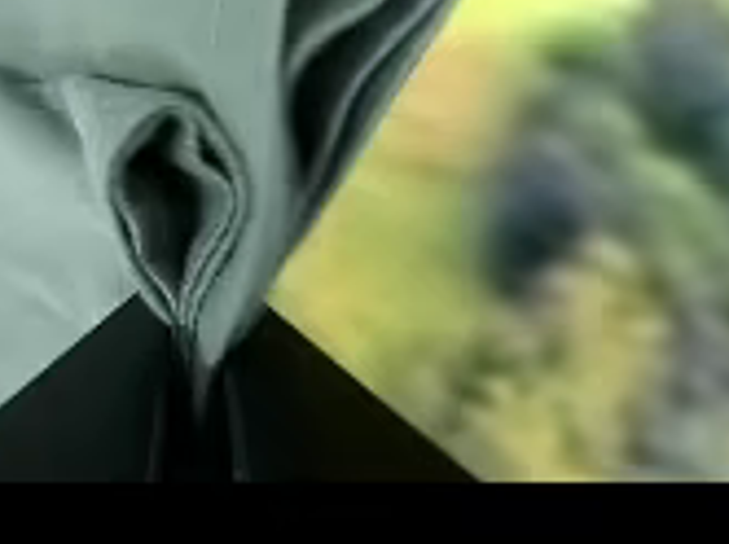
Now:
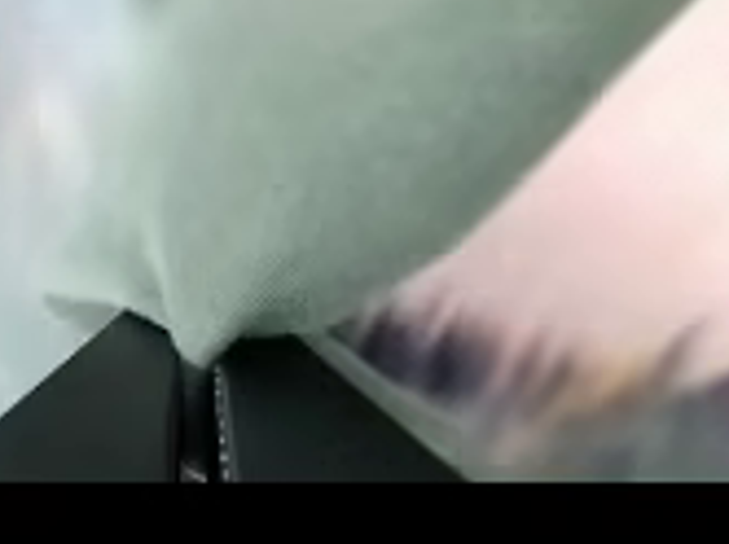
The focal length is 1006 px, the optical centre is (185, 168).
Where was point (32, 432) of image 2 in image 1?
on the gripper
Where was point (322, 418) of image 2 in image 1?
on the gripper
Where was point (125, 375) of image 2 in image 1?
on the gripper
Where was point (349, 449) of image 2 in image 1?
on the gripper
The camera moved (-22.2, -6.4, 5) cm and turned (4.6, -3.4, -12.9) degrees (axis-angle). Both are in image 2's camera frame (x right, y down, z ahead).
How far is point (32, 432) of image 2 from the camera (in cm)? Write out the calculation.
Match in image 1: it moves with the camera, so can't triangulate
Depth by eye ≈ 15.1 cm
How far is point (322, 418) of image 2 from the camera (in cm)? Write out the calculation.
Match in image 1: it moves with the camera, so can't triangulate
Depth by eye ≈ 15.7 cm
